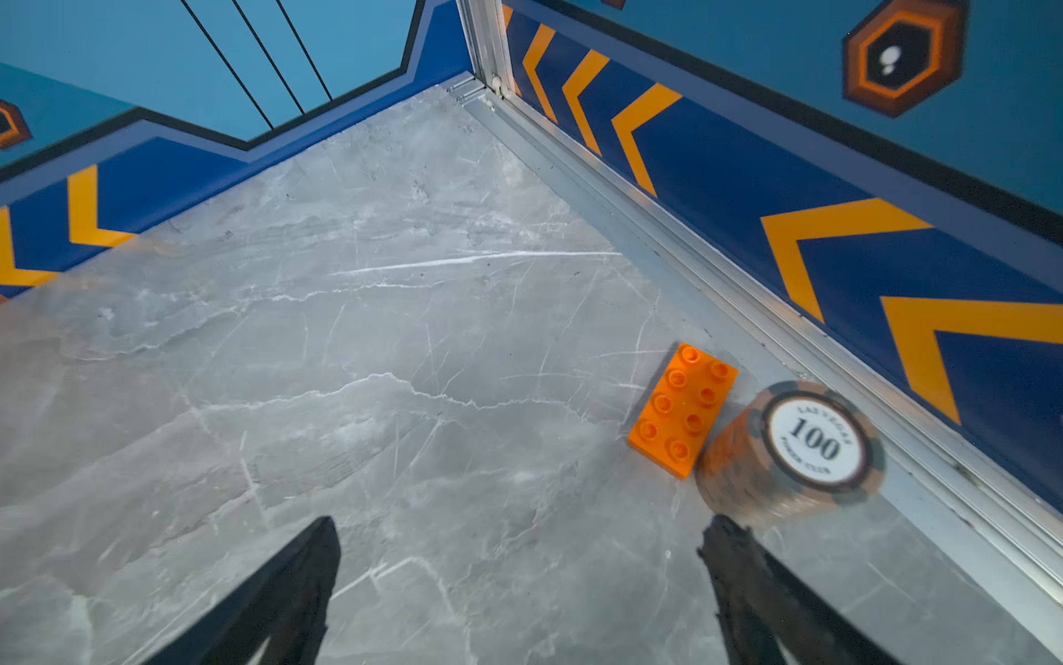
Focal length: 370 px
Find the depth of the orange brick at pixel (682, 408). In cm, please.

roughly 20 cm

